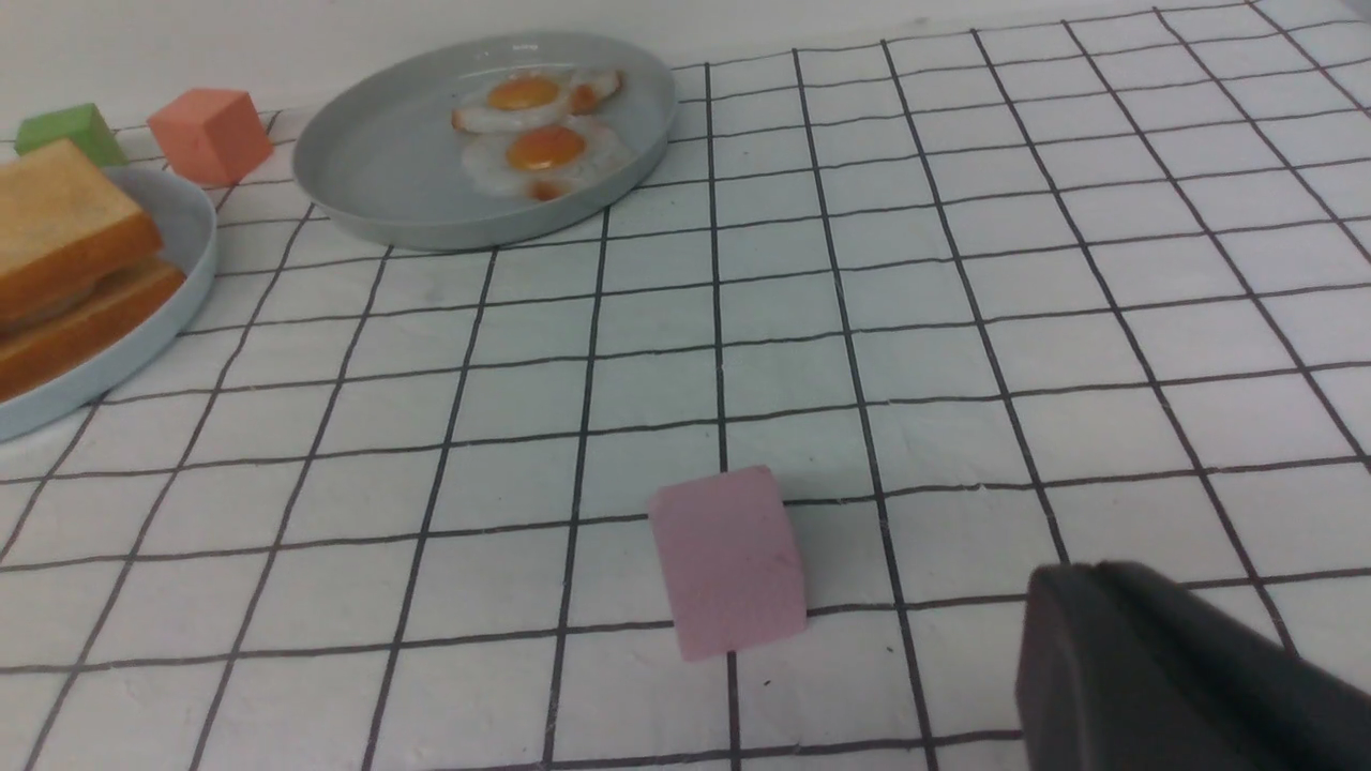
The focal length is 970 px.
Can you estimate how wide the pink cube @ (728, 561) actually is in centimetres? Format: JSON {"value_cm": 3.5}
